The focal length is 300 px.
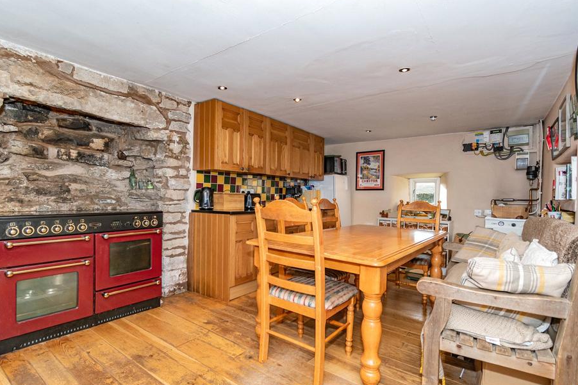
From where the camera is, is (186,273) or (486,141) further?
(486,141)

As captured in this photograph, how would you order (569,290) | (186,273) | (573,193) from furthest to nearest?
(186,273), (573,193), (569,290)

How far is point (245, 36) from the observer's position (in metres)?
2.03

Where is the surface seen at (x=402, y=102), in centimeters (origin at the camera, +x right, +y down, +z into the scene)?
(124, -97, 325)

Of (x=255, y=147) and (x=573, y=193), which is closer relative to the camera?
(x=573, y=193)

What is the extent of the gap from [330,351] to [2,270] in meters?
2.26

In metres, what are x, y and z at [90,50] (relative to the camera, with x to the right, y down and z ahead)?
(-1.48, -1.06, 2.29)

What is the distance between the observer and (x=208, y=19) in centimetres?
184

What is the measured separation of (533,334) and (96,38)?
305cm

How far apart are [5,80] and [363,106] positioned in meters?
3.11

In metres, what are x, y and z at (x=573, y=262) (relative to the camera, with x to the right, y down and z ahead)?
(1.25, 0.31, 1.27)

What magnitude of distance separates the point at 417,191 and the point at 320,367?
441 cm

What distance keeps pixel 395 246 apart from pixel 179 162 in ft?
8.00

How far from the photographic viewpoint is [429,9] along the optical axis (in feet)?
5.58

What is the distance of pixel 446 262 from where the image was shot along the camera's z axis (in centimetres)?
390

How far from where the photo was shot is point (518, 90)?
2785mm

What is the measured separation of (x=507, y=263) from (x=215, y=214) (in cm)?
257

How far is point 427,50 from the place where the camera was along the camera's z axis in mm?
2138

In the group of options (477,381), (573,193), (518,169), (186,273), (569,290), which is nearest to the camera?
(569,290)

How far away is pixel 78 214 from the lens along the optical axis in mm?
2312

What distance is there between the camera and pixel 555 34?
6.17 ft

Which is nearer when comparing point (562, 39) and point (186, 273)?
point (562, 39)

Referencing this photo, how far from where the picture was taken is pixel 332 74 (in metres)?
2.59
